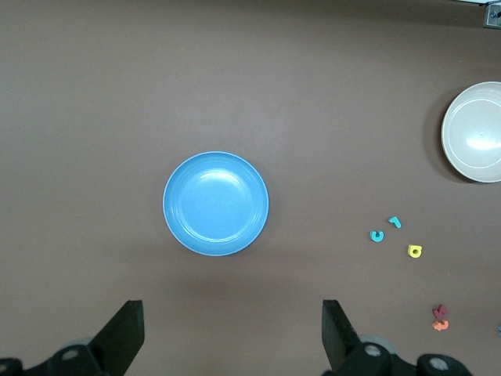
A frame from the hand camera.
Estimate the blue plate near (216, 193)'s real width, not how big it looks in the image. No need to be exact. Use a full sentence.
From the image, the width of the blue plate near (216, 193) is estimated at 0.20 m.
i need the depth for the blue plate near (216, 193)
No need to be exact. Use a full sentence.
In this image, the depth of the blue plate near (216, 193) is roughly 0.59 m.
